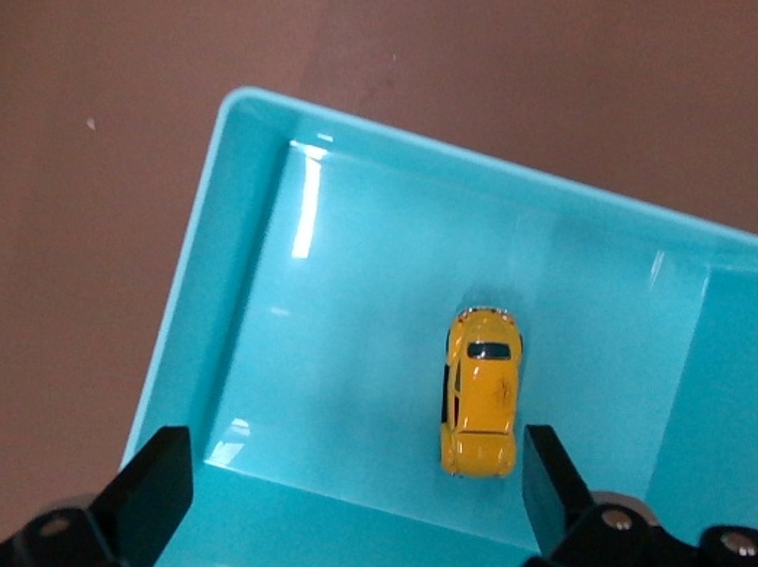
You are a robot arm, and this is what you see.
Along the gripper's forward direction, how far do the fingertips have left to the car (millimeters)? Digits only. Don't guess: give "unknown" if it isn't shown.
152
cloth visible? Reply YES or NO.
NO.
